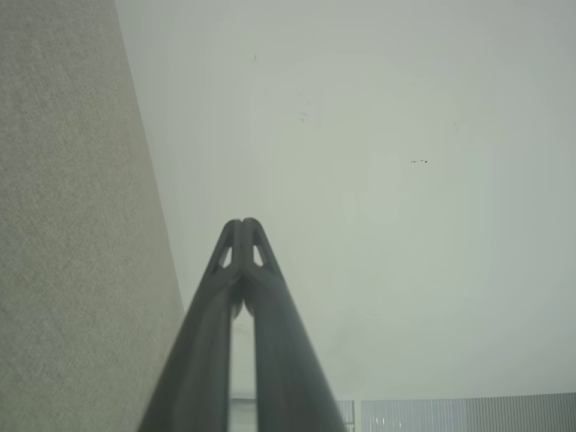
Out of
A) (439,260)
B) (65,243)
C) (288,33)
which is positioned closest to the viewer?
(65,243)

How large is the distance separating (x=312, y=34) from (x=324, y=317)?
78.0cm

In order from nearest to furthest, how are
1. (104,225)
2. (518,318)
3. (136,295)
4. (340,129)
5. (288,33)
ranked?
(104,225), (136,295), (288,33), (340,129), (518,318)

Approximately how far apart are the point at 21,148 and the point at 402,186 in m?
0.687

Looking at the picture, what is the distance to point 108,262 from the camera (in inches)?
10.21

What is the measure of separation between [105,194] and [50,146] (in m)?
0.080

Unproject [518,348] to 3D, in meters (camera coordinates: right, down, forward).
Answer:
(0.759, 0.439, 1.034)

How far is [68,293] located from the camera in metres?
0.200

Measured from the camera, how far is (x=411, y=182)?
69.6 cm

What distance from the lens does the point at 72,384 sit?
20.4cm

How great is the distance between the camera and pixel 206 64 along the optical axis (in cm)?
50.7

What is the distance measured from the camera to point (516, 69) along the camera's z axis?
56.8 centimetres

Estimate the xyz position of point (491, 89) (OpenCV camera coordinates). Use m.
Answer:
(0.390, -0.244, 0.588)

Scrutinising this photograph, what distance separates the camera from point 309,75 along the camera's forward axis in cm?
54.4

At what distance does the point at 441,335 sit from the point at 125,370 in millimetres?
1024

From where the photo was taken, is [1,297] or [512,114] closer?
[1,297]

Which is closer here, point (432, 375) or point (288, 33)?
point (288, 33)

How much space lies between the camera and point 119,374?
279 millimetres

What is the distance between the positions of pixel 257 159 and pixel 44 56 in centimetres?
46.4

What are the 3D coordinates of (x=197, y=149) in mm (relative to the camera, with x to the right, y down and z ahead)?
(-191, -140, 596)

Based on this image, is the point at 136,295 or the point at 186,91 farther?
the point at 186,91

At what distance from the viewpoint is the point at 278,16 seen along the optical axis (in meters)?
0.482

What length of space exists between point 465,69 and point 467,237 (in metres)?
0.424
